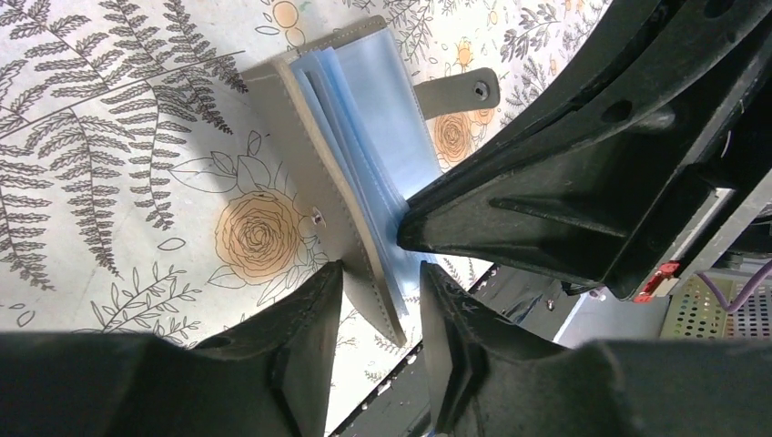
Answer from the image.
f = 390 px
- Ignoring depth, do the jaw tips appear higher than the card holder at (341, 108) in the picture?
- No.
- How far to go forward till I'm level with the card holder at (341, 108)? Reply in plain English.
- Looks like 2.1 centimetres.
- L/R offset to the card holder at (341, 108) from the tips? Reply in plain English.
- 1.2 centimetres left, more or less.
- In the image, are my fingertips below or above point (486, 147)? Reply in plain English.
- In the image, the fingertips are below point (486, 147).
